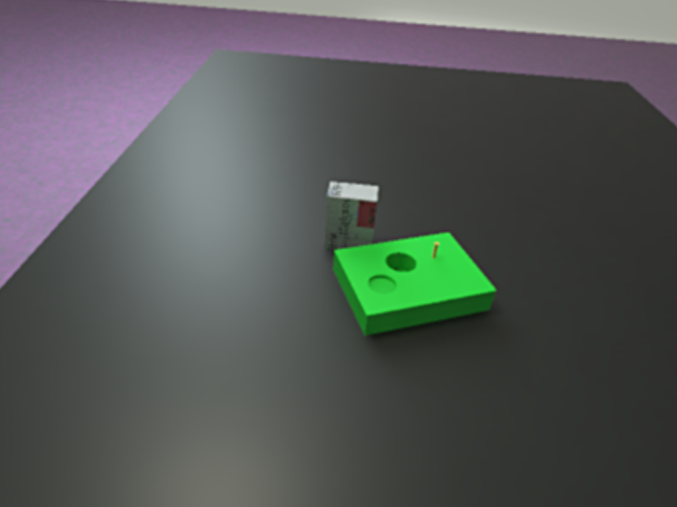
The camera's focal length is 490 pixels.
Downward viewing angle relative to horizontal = 38°
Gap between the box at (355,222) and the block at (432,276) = 1.4 cm
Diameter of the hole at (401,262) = 3.2 cm
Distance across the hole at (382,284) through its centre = 2.8 cm
